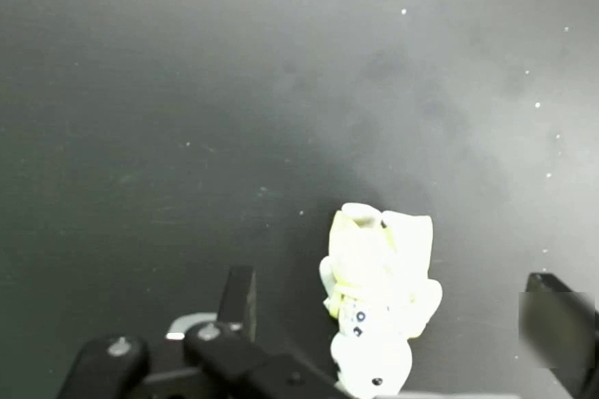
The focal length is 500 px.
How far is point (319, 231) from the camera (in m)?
0.213
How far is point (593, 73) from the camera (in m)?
0.200
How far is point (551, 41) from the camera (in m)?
0.198
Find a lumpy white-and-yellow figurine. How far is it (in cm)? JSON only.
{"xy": [380, 277], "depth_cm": 18.8}
